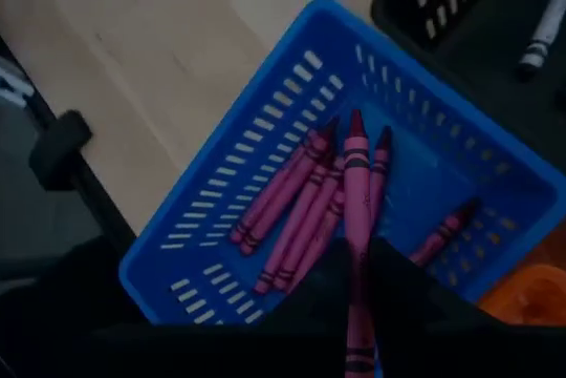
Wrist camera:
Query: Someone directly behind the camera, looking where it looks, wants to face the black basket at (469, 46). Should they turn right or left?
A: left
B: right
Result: B: right
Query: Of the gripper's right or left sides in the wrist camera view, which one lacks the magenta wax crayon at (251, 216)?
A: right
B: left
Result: A: right
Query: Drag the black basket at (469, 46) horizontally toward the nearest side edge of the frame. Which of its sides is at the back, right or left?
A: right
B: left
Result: B: left
